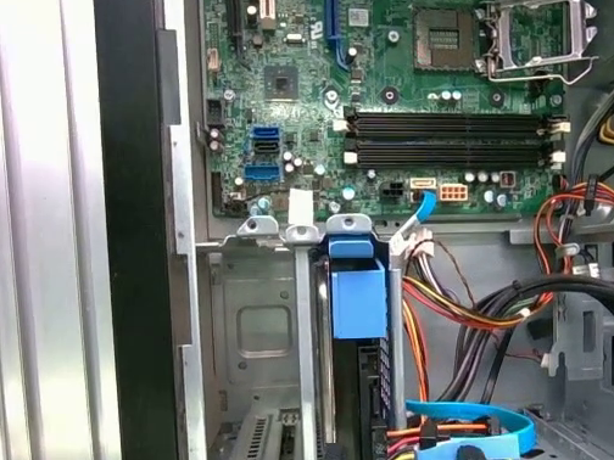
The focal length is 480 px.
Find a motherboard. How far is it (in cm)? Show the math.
Location: (352, 94)
Endpoints: (206, 103), (563, 103)
Span in pixels = 563 - 206 = 357 px
Physical span ≈ 25.0 cm
Distance from the camera = focal length · physical span / span in pixels = 480 · 25.0 / 357 = 33.6 cm
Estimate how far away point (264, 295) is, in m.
0.34
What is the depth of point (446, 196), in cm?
33.3
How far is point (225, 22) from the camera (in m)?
0.32
